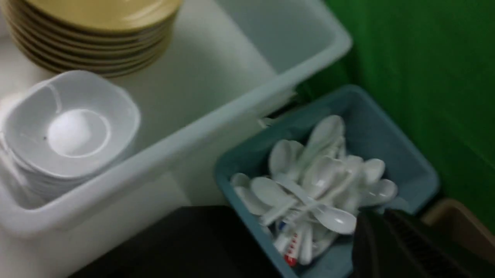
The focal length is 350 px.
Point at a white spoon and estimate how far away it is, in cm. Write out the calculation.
Pixel: (373, 166)
Opposite edges: (364, 172), (383, 172)
Size in pixels = 383 − 364 = 19 px
True size ≈ 3.0 cm
Depth = focal length × true size ÷ size in pixels = 350 × 3.0 ÷ 19 = 55.3 cm
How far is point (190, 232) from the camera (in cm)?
47.5
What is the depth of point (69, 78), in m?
0.38
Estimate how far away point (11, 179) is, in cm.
34.8
